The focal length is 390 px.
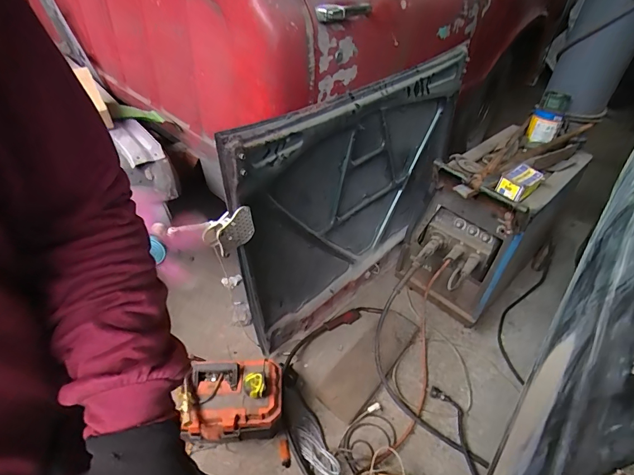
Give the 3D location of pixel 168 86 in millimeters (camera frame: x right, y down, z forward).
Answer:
(-519, -531, 1355)

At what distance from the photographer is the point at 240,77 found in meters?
1.078

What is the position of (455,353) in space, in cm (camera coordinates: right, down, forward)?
(55.1, 46.0, 153.7)

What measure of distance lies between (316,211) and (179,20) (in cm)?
70.9

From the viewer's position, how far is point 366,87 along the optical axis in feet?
3.868

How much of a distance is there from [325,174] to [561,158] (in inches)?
34.96

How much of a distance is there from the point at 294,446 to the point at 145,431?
1.112 m

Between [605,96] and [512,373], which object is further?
[605,96]

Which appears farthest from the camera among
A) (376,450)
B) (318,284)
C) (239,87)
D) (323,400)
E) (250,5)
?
(318,284)

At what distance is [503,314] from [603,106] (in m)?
1.023

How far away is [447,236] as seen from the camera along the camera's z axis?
1436 mm

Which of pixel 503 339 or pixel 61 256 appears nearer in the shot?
pixel 61 256

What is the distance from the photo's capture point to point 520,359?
148.8 cm

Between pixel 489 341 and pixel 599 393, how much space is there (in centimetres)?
128.2

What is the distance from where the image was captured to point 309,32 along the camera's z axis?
0.953m

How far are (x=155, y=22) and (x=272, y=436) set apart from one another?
4.583 ft

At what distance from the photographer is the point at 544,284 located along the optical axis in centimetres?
184.1

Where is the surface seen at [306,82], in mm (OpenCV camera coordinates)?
(-29, -412, 1024)

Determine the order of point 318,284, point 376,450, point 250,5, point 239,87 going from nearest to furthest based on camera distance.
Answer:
point 250,5 < point 239,87 < point 376,450 < point 318,284

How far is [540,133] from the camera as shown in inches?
57.18

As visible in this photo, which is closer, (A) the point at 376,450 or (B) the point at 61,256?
(B) the point at 61,256

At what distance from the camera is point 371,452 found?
1.230 meters

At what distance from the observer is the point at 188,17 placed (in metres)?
1.098
